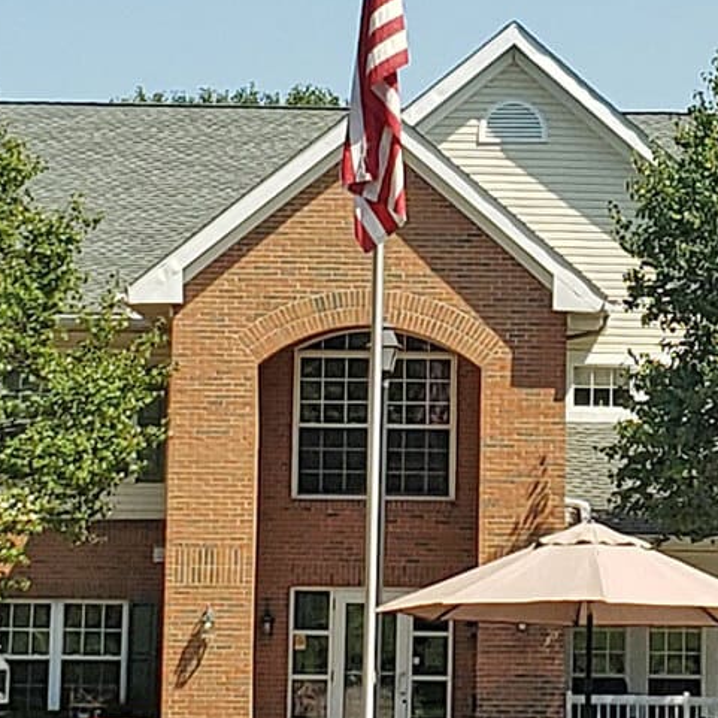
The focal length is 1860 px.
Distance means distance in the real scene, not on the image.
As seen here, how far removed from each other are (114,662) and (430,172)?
8344 mm

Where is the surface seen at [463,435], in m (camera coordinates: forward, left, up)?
(25.03, -1.41, -1.03)

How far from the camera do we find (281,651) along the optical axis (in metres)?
25.0

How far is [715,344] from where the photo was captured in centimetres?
2134

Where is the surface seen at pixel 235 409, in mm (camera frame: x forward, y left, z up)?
(23860, 1589, -651)

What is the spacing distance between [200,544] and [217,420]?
160 centimetres

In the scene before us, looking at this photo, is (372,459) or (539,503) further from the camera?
(539,503)

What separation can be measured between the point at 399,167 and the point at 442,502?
815cm

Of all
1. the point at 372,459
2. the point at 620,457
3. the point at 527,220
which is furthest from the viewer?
the point at 527,220

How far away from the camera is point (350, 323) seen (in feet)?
78.8

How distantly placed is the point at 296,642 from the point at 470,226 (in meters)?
6.13

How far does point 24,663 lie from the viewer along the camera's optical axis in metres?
26.3

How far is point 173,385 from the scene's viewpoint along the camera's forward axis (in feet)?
78.3

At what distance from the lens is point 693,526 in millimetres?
22746

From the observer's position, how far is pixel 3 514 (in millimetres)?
20921

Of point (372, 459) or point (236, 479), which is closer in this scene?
point (372, 459)

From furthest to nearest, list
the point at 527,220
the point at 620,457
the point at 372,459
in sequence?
the point at 527,220, the point at 620,457, the point at 372,459

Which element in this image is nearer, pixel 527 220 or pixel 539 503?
pixel 539 503

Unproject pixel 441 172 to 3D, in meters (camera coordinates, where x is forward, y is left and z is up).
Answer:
(23.78, -1.05, 2.38)

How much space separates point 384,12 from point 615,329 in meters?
12.5

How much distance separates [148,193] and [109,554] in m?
7.05

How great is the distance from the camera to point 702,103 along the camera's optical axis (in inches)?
918

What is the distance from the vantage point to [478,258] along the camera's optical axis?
24.0 metres
